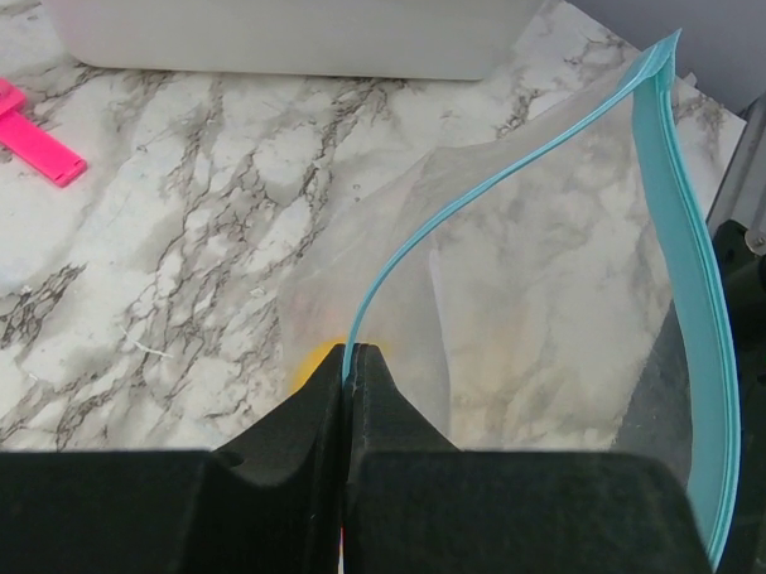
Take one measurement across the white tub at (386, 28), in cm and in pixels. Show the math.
True size ≈ 35.7 cm
Edge pixels: (56, 29), (521, 29)
Apparent size = 521 − 56 = 465 px
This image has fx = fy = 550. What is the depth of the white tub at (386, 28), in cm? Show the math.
Distance = focal length × true size / apparent size = 550 × 35.7 / 465 = 42.2 cm
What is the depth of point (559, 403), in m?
0.406
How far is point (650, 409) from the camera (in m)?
0.421
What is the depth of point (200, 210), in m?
0.402
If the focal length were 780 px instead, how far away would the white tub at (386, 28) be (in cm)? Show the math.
Distance = focal length × true size / apparent size = 780 × 35.7 / 465 = 59.9 cm
